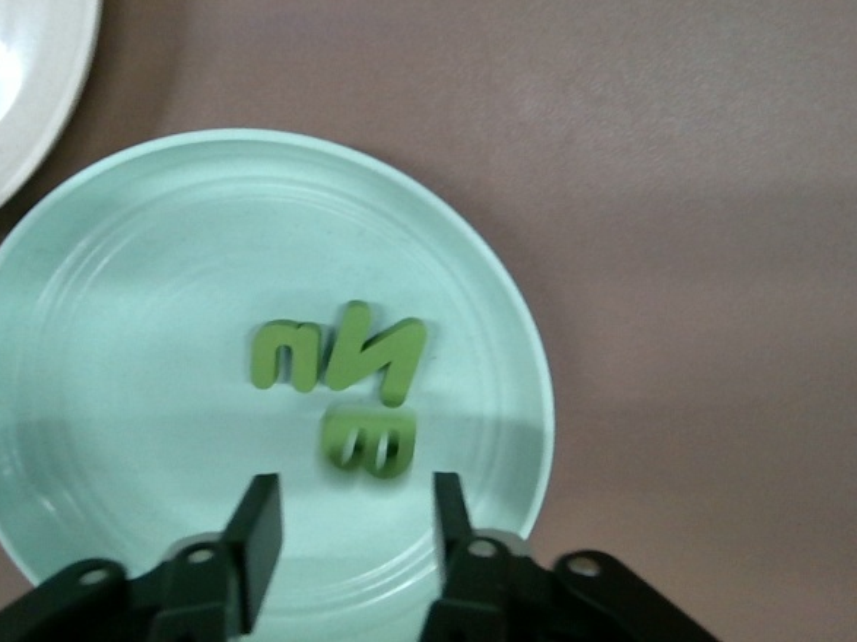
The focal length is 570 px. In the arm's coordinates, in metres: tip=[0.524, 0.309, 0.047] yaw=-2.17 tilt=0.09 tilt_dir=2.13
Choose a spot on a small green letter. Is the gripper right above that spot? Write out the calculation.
Small green letter: pixel (371, 438)
Going straight down, the gripper lands at: (365, 436)
Error right in the image ~ 0.002 m
Error up in the image ~ -0.001 m
Image right, in the arm's axes = (cos(yaw), sin(yaw)) = (cos(-2.17), sin(-2.17)) = (-0.564, -0.826)
Image up, in the arm's axes = (-sin(yaw), cos(yaw)) = (0.826, -0.564)
Move = error right * image right + error up * image up = 0.002 * (-0.564, -0.826) + (-0.001) * (0.826, -0.564) = (-0.002, -0.001) m
Target = tip + move = (0.524, 0.309) + (-0.002, -0.001) = (0.522, 0.308) m
Distance to move = sqrt((-0.002)**2 + (-0.001)**2) = 0.002 m
Lined up (within 0.02 m)? 0.002 < 0.02, so yes
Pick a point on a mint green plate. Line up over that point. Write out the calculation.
Mint green plate: pixel (118, 429)
Going straight down, the gripper lands at: (365, 436)
Error right in the image ~ -0.095 m
Error up in the image ~ -0.002 m
Image right, in the arm's axes = (cos(yaw), sin(yaw)) = (cos(-2.17), sin(-2.17)) = (-0.564, -0.826)
Image up, in the arm's axes = (-sin(yaw), cos(yaw)) = (0.826, -0.564)
Move = error right * image right + error up * image up = -0.095 * (-0.564, -0.826) + (-0.002) * (0.826, -0.564) = (0.052, 0.080) m
Target = tip + move = (0.524, 0.309) + (0.052, 0.080) = (0.576, 0.389) m
Distance to move = sqrt(0.052**2 + 0.080**2) = 0.095 m
Lined up before moving (within 0.02 m)? 0.095 >= 0.02, so no
